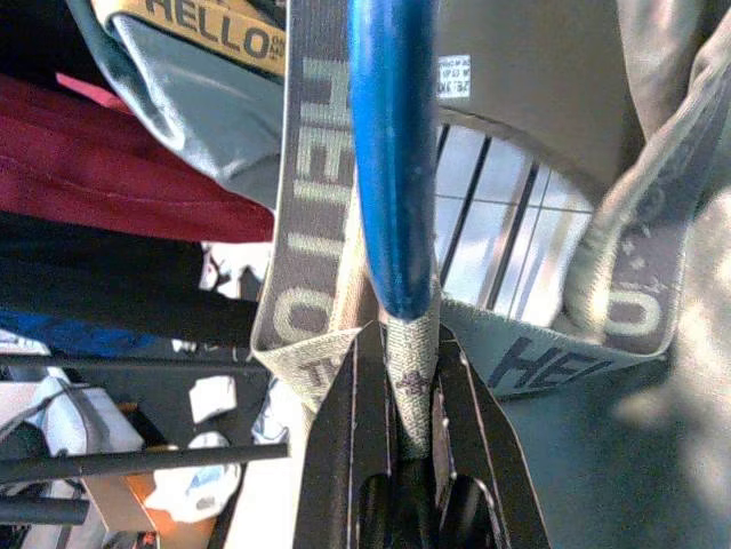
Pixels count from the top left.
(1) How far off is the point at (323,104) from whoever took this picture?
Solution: 13.4 centimeters
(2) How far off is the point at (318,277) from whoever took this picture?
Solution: 12.7 centimeters
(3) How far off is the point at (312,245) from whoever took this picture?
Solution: 12.9 centimeters
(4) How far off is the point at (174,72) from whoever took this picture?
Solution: 30.8 centimeters
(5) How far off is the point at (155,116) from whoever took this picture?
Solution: 30.3 centimeters
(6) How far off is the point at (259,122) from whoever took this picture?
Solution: 34.7 centimeters
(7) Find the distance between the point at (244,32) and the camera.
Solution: 32.7 centimeters
